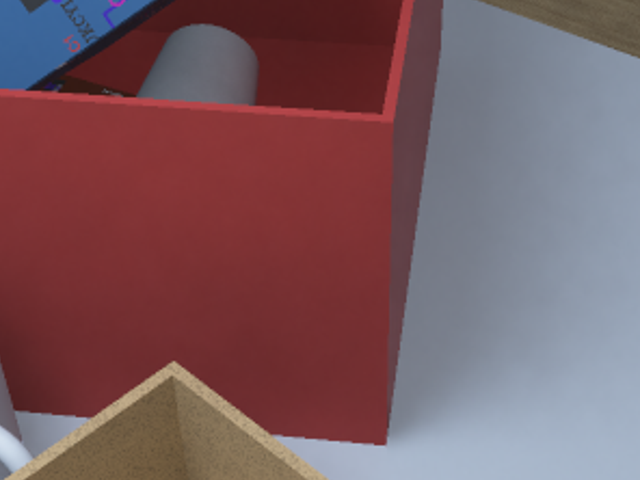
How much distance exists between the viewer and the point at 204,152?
469mm

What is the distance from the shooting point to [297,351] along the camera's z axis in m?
0.531

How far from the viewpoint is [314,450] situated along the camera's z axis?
56.1cm

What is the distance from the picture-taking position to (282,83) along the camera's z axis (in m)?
0.757

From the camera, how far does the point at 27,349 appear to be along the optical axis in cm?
55.3

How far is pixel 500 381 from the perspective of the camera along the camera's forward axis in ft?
1.930

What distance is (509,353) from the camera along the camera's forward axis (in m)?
0.601

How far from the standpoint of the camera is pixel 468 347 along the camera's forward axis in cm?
60.5

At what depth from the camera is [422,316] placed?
24.41 inches
